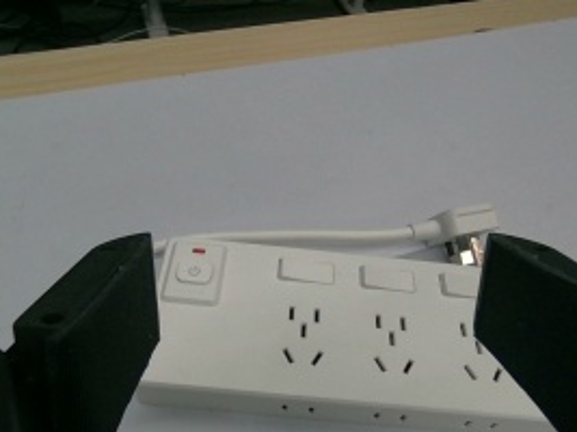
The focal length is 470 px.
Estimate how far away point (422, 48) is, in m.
0.443
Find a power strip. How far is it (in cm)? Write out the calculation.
Position in the image: (320, 335)
Endpoints: (347, 419), (361, 258)
Size in pixels = sqrt((361 - 347)**2 + (419 - 258)**2) = 162 px
True size ~ 8.6 cm
Distance from the camera = focal length * true size / size in pixels = 470 * 8.6 / 162 = 25.0 cm
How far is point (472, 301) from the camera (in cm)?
25.0
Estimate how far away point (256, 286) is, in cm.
24.4
